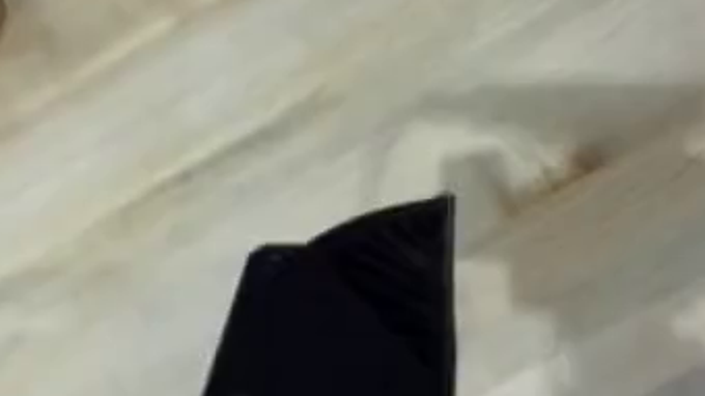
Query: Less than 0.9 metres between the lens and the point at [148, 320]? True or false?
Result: True.
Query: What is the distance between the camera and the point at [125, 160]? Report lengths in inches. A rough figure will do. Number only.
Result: 21
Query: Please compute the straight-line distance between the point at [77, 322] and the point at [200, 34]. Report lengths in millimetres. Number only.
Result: 215
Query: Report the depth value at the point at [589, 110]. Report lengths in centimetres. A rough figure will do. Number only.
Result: 46
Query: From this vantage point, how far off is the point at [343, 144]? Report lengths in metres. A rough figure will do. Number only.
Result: 0.50
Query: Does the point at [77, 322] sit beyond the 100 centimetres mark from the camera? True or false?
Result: False.
